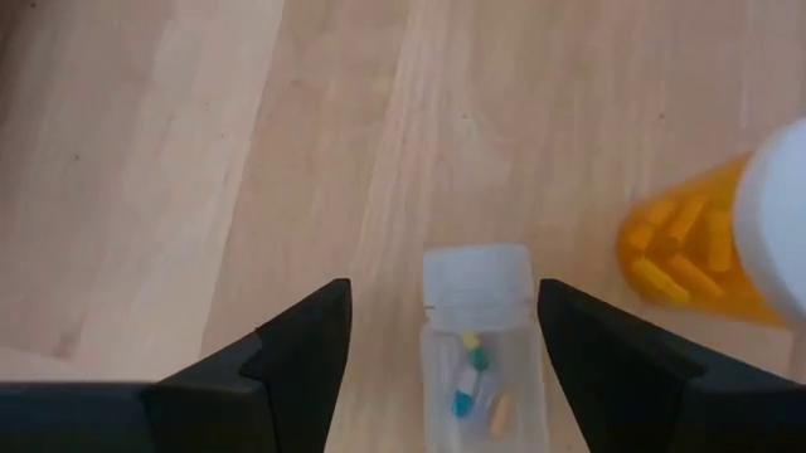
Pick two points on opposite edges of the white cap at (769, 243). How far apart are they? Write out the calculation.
True size: about 2.8 cm
Opposite edges: (769, 140), (769, 301)
Size in pixels = 301 - 140 = 161 px
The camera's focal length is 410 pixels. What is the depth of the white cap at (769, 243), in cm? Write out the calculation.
Distance = focal length * true size / size in pixels = 410 * 2.8 / 161 = 7.1 cm
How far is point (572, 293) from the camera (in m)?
0.094
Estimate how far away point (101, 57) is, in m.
0.155
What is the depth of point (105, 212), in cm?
14.6
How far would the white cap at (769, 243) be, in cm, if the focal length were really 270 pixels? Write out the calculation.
Distance = focal length * true size / size in pixels = 270 * 2.8 / 161 = 4.7 cm
